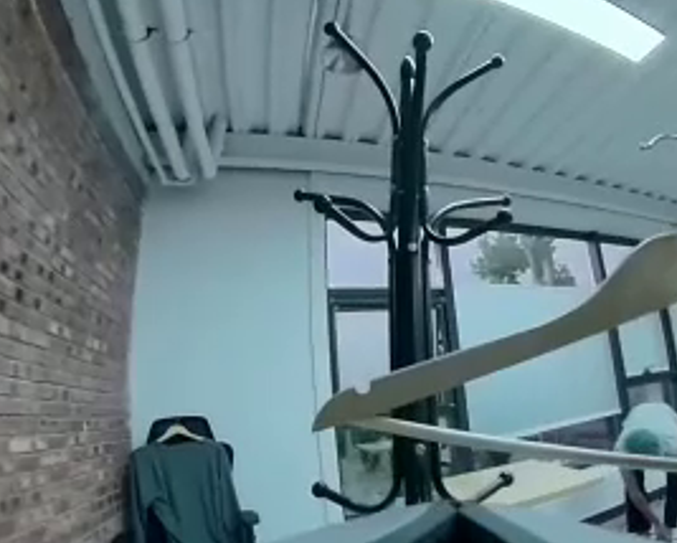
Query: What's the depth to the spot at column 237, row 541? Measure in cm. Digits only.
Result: 171.2
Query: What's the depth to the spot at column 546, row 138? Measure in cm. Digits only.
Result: 257.8
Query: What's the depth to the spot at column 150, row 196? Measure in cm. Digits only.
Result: 249.0
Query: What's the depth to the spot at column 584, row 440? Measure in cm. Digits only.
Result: 251.4
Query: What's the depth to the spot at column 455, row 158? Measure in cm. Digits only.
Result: 288.3
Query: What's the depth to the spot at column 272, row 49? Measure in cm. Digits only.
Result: 201.9
